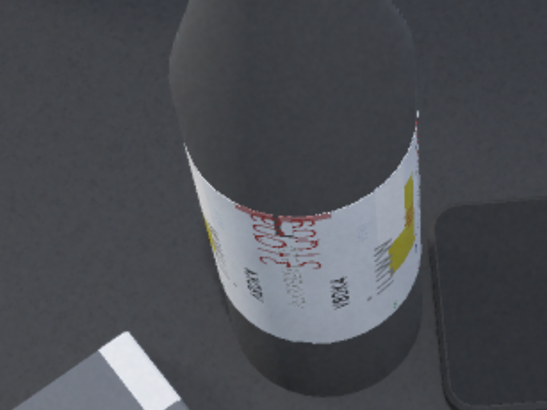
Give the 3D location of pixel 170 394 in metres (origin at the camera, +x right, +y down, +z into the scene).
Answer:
(-0.031, 0.057, 0.492)

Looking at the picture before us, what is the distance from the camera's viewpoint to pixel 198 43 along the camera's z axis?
0.37m

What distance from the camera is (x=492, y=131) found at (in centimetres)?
54.4

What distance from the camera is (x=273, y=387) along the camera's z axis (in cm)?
50.6

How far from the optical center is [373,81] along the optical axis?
1.237 ft

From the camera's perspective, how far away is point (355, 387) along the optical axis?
49.9 centimetres

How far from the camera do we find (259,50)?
14.25 inches

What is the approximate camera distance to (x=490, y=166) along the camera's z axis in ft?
1.76

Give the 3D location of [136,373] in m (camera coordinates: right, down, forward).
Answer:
(-0.041, 0.051, 0.497)

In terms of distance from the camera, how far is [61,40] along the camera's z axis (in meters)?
0.58

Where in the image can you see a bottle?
(298,113)
